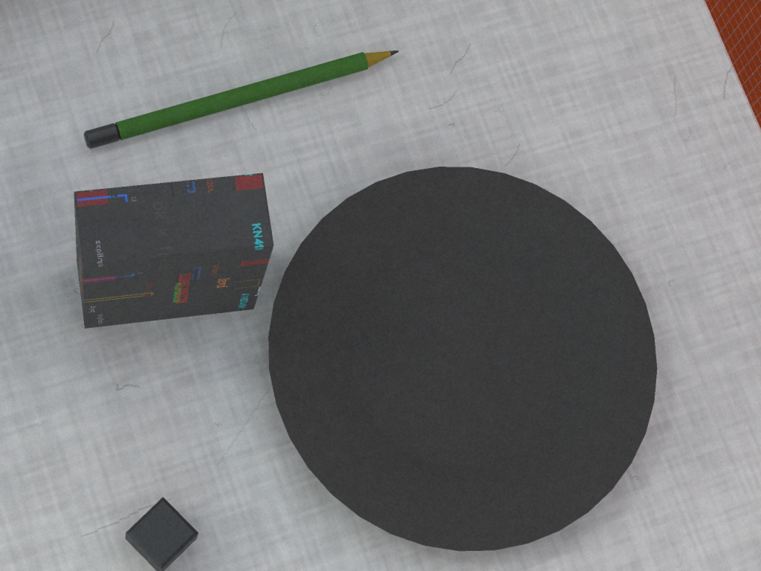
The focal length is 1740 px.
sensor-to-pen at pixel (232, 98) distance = 30 inches
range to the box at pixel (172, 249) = 26 inches
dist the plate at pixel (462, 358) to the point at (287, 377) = 3 inches
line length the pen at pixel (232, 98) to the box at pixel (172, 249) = 5 inches
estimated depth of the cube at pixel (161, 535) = 28 inches
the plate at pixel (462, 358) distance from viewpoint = 30 inches
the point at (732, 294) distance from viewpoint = 31 inches
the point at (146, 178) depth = 30 inches
